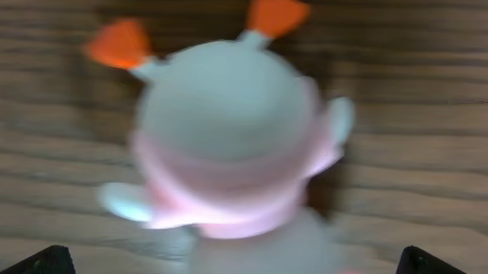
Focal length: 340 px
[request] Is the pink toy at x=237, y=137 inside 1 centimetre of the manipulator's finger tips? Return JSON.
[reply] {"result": false}
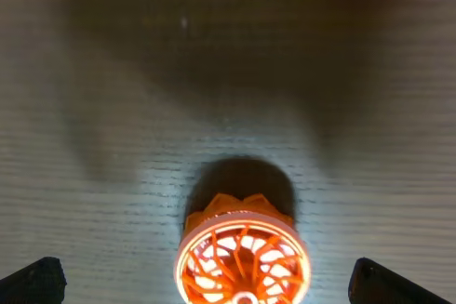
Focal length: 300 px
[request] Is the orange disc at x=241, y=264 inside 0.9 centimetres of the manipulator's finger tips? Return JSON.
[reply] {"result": false}
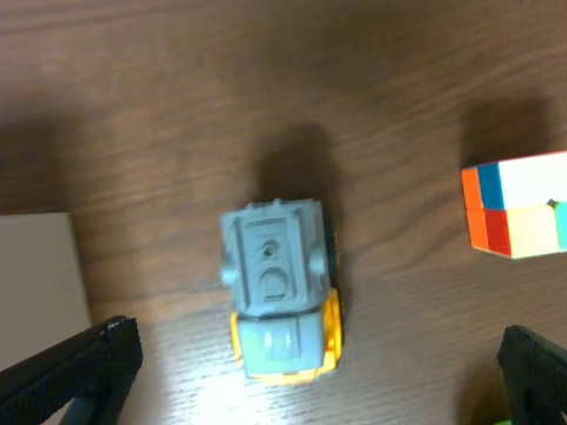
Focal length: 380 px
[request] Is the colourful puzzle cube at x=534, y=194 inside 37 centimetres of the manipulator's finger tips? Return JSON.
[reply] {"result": true}
